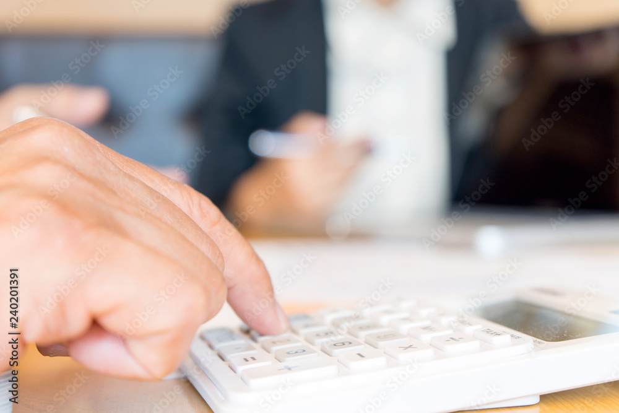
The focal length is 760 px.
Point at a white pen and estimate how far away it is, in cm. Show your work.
Position in the image: (283, 145)
Opposite edges: (249, 143), (319, 147)
Span in pixels = √((319 − 249)² + (147 − 143)²) = 70 px
Physical span ≈ 6.4 cm
Distance from the camera = focal length × physical span / span in pixels = 760 × 6.4 / 70 = 69.5 cm
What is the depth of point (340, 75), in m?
0.851
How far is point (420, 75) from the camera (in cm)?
88.3
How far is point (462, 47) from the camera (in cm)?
82.2
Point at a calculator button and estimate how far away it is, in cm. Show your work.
Position in the image: (289, 371)
Opposite edges: (241, 378), (336, 365)
Span in pixels = √((336 − 241)² + (378 − 365)²) = 96 px
Physical span ≈ 3.3 cm
Distance from the camera = focal length × physical span / span in pixels = 760 × 3.3 / 96 = 26.1 cm
